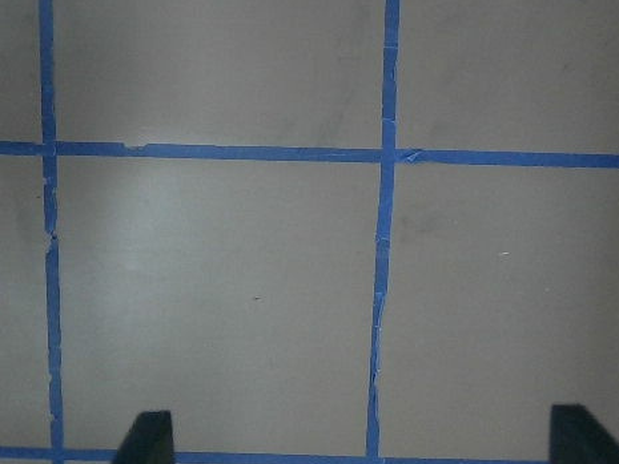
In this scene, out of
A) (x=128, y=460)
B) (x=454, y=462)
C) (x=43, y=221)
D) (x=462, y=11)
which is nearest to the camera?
(x=128, y=460)

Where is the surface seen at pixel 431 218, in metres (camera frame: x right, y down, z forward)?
(0.089, -0.010, 0.450)

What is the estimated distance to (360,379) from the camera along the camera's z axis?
18.63 inches

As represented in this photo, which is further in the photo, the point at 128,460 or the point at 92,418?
the point at 92,418

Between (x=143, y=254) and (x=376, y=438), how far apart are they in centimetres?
22.5

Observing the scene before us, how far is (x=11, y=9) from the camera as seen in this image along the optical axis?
16.66 inches

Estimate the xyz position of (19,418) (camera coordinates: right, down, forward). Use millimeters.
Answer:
(-221, 142, 479)

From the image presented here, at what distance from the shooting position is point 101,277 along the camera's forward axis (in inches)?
18.06

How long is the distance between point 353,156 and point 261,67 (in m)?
0.091

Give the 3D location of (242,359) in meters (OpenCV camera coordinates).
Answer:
(-0.050, 0.096, 0.470)

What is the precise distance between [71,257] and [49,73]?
0.436 feet

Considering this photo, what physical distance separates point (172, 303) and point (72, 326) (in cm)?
7.7

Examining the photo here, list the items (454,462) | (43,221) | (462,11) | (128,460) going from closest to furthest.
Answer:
(128,460) < (462,11) < (43,221) < (454,462)

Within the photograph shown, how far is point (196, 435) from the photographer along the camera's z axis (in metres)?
0.481

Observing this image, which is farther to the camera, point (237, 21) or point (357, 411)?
point (357, 411)

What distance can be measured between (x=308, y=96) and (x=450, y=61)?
103mm

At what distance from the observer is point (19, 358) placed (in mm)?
470

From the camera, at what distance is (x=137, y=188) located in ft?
1.465

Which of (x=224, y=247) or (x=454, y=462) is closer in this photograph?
(x=224, y=247)

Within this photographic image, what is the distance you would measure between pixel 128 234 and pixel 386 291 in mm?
194

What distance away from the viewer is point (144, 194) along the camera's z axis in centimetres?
44.7

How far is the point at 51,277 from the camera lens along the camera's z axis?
1.504ft

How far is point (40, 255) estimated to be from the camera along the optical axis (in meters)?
0.456
